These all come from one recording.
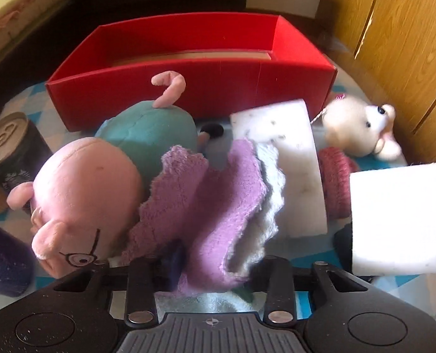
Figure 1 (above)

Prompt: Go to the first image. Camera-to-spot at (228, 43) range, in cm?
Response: approximately 33.5 centimetres

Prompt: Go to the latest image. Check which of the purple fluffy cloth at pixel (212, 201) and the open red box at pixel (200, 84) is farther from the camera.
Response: the open red box

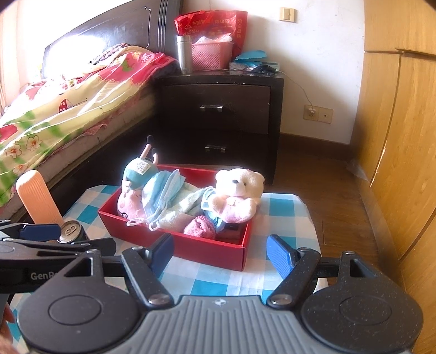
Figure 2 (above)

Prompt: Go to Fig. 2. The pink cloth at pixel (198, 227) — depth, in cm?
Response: approximately 32.5 centimetres

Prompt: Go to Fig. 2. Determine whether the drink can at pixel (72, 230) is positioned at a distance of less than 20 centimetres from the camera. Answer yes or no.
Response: no

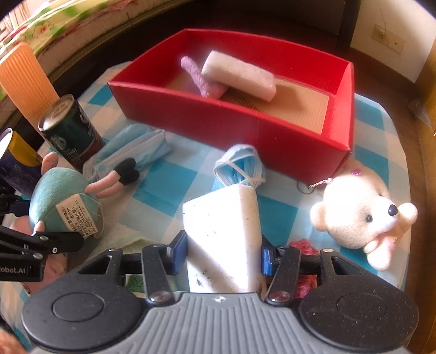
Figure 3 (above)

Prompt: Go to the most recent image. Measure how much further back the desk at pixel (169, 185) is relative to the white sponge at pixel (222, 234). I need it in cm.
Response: approximately 9.8 centimetres

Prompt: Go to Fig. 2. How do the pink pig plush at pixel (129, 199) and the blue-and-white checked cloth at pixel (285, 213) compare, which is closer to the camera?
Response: the pink pig plush

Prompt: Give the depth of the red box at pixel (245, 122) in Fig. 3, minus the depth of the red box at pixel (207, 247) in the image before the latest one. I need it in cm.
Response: -13.1 centimetres

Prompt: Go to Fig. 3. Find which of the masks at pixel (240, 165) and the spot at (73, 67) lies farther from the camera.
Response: the spot at (73, 67)

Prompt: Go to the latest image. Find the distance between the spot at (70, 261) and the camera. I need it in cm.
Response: approximately 17.7 centimetres

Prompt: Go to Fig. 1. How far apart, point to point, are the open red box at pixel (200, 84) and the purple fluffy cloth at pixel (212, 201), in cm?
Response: approximately 11.9 centimetres

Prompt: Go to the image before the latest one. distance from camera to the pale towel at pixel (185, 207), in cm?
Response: approximately 36.1 centimetres

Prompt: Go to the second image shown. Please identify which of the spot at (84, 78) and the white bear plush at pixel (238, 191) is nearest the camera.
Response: the white bear plush at pixel (238, 191)

